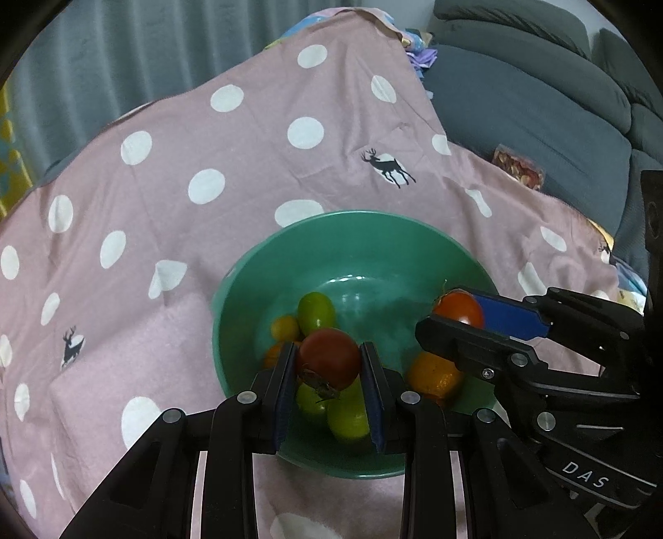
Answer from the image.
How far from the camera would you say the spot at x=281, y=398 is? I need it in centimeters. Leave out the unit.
8.0
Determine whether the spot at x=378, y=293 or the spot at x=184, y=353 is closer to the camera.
spot at x=184, y=353
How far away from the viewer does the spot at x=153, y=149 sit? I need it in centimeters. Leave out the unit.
33.8
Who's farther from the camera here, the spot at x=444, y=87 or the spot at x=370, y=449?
spot at x=444, y=87
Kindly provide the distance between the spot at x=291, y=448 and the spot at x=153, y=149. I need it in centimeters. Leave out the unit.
50.3
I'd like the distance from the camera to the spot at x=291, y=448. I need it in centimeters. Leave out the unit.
11.6
